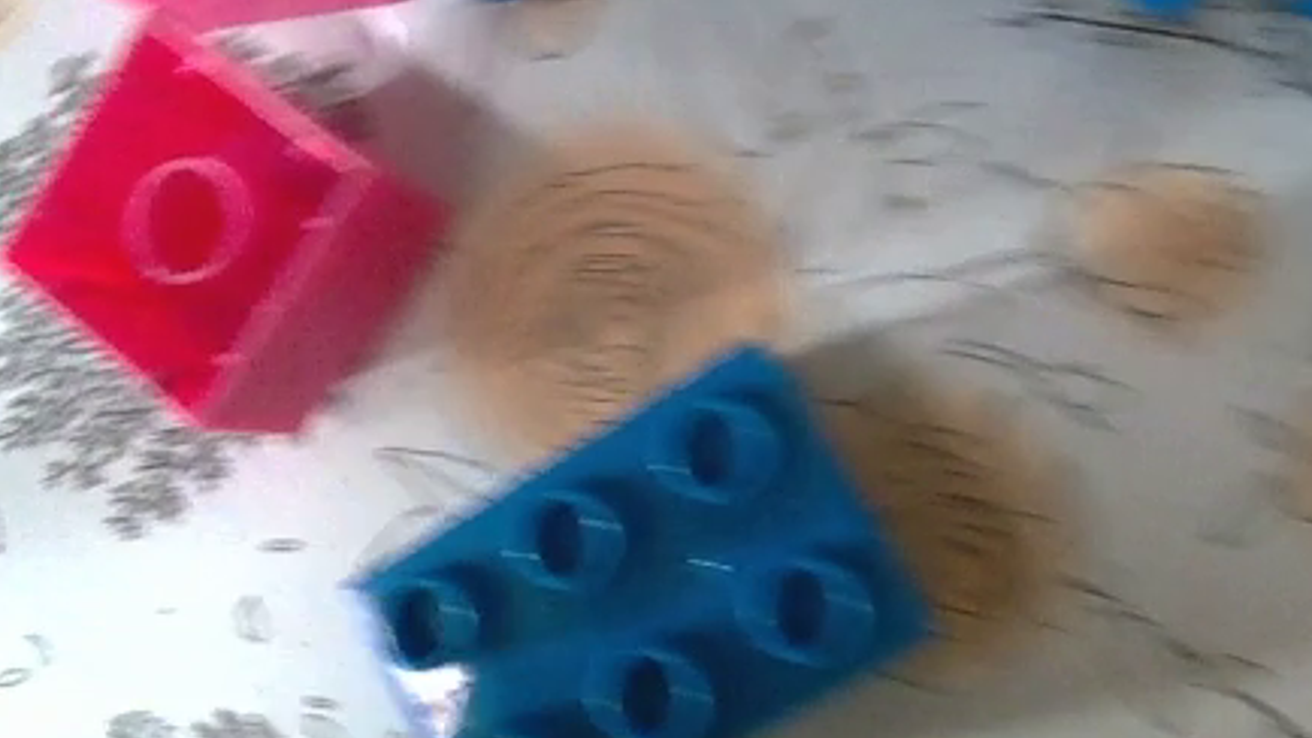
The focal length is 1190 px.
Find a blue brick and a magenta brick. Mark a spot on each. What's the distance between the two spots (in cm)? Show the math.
Blue brick: at (690, 576), depth ≈ 10.8 cm
Magenta brick: at (240, 255), depth ≈ 11.8 cm
Offset across the image ≈ 5.5 cm
Depth offset = 11.8 - 10.8 = 1.0 cm
Total distance = √(offset across the image² + depth offset²) = √(5.5² + 1.0²) = 5.6 cm
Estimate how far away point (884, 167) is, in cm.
12.5
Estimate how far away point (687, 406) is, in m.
0.10
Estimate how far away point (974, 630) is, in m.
0.12
